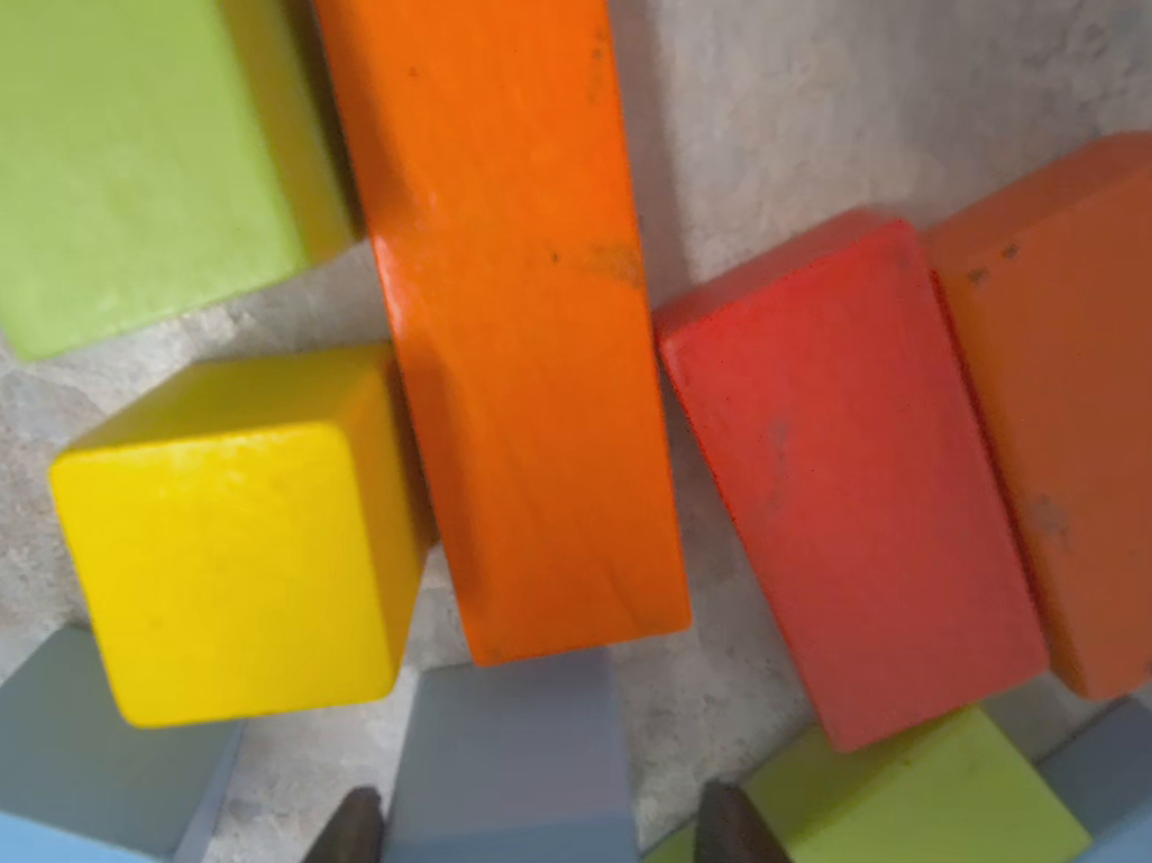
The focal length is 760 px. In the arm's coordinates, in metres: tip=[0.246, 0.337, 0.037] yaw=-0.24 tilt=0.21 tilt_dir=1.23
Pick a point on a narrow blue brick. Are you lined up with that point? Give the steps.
Narrow blue brick: pixel (60, 823)
Spot straight below the gripper: (548, 813)
Offset right in the image ~ -0.056 m
Offset up in the image ~ 0.004 m
Image right, in the arm's axes = (cos(yaw), sin(yaw)) = (cos(-0.24), sin(-0.24)) = (0.971, -0.238)
Image up, in the arm's axes = (-sin(yaw), cos(yaw)) = (0.238, 0.971)
Move = offset right * image right + offset up * image up = -0.056 * (0.971, -0.238) + 0.004 * (0.238, 0.971) = (-0.053, 0.017) m
Target = tip + move = (0.246, 0.337) + (-0.053, 0.017) = (0.193, 0.354) m
Length of the move = sqrt((-0.053)**2 + 0.017**2) = 0.056 m
Lined up (within 0.02 m)? 0.056 >= 0.02, so no
